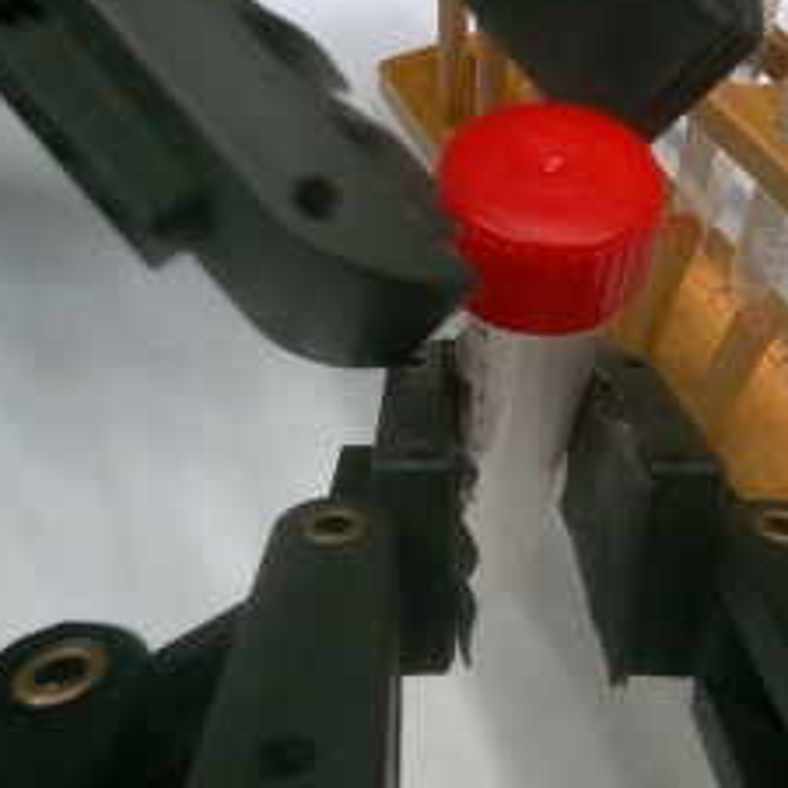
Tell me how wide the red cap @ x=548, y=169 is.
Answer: 0.5 inches
